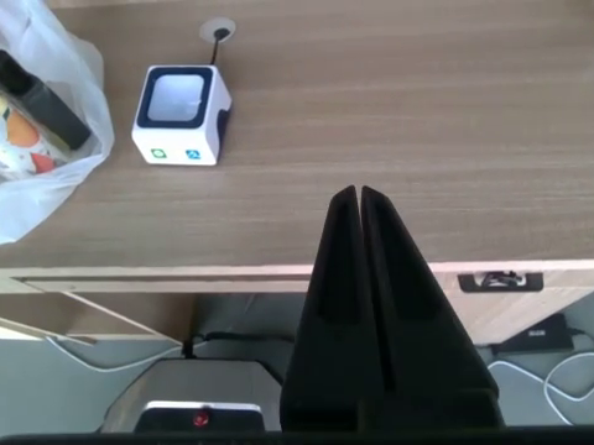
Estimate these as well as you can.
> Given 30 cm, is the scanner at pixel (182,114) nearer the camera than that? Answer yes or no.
no
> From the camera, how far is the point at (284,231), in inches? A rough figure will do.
About 18 in from the camera.
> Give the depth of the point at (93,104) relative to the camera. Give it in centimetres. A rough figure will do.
The point at (93,104) sits about 55 cm away.
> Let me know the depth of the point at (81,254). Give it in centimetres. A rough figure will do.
I'd estimate 49 cm.
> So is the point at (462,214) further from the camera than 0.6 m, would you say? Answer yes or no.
no
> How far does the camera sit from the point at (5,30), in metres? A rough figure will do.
It's 0.58 m away.
